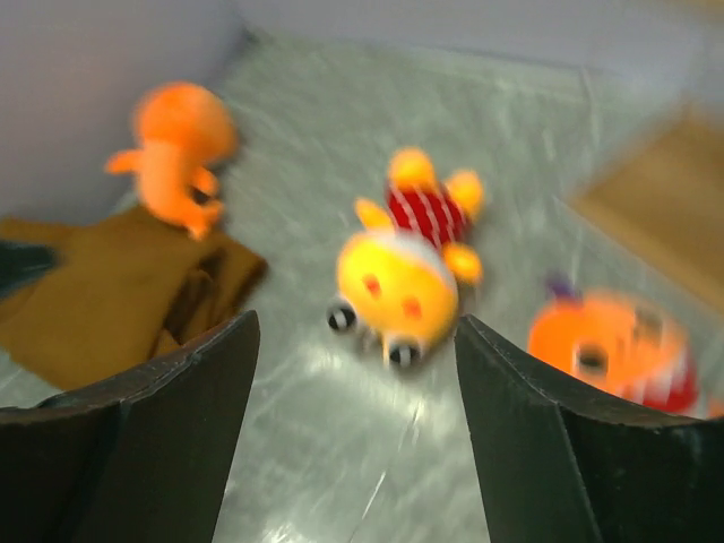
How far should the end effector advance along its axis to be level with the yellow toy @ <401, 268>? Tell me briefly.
6.5 inches in the pointing direction.

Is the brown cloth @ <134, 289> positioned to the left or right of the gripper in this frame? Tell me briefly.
left

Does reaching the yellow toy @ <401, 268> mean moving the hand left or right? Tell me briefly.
My answer: right.

